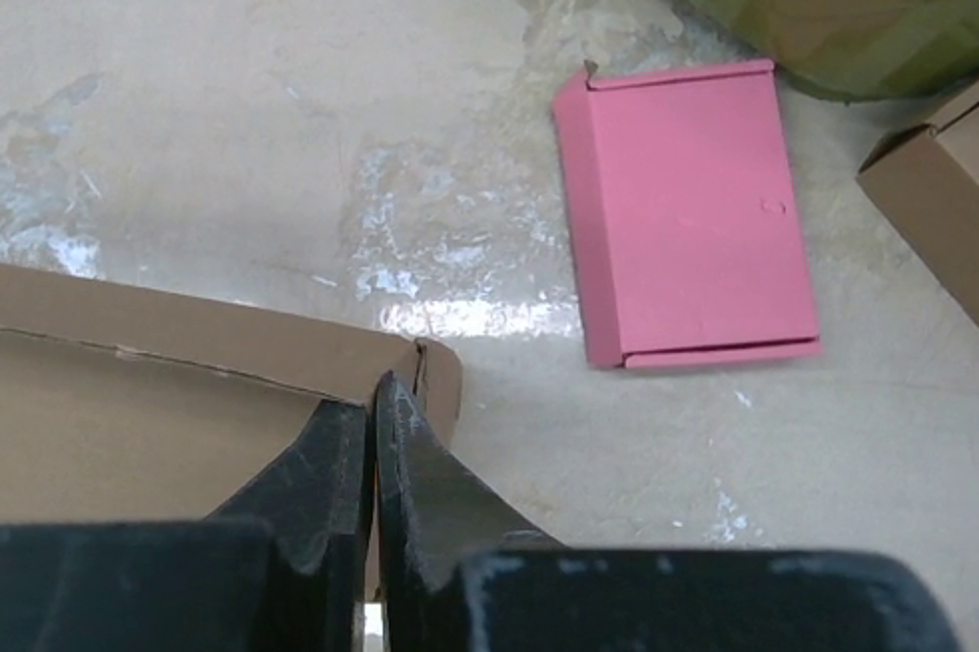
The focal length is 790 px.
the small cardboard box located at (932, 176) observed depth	12.0 in
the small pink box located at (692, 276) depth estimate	13.0 in
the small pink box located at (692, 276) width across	3.6 in
